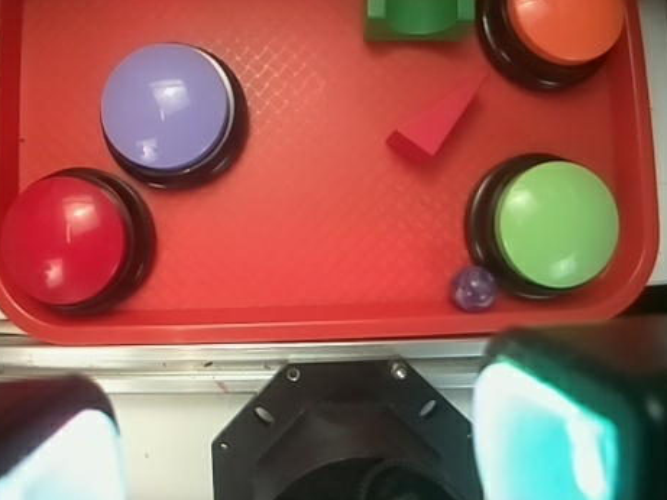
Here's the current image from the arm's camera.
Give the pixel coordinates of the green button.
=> (554, 223)
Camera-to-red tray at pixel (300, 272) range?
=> About 28.9 cm.
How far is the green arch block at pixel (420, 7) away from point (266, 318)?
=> About 20.6 cm.
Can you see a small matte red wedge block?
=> Yes.
